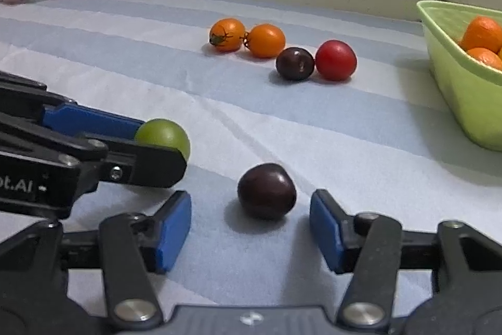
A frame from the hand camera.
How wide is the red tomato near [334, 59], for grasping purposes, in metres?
Something like 0.029 metres.
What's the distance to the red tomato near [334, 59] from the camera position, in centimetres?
The depth is 26.7 centimetres.
